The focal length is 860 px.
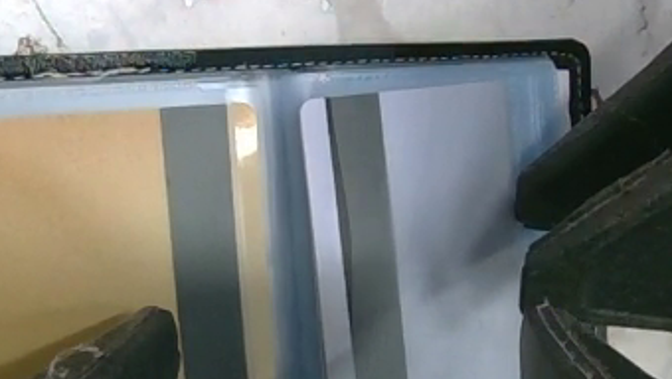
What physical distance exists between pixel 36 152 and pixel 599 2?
14.2 cm

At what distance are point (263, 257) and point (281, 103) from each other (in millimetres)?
29

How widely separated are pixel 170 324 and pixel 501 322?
0.262 ft

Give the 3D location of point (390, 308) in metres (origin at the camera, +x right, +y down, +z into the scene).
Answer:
(0.011, 0.024, 0.173)

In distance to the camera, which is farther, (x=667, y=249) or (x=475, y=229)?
(x=475, y=229)

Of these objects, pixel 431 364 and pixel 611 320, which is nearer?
pixel 611 320

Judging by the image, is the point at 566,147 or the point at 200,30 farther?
the point at 566,147

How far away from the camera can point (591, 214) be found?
15.2 cm

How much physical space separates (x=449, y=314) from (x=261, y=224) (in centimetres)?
4.7

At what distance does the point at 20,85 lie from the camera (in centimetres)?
14.0

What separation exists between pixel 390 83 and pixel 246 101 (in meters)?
0.03

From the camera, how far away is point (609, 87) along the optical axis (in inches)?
8.59

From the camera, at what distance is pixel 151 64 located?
0.507 ft

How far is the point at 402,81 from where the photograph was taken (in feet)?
0.57

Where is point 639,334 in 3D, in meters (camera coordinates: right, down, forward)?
(0.085, 0.041, 0.233)

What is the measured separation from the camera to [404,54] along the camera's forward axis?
181 millimetres

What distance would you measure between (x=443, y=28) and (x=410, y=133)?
30 mm

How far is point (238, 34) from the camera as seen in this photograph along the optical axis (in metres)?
0.16

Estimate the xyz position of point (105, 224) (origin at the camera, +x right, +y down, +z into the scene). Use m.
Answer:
(-0.039, 0.006, 0.148)

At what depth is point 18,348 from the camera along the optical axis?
141mm

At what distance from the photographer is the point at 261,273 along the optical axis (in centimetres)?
16.3
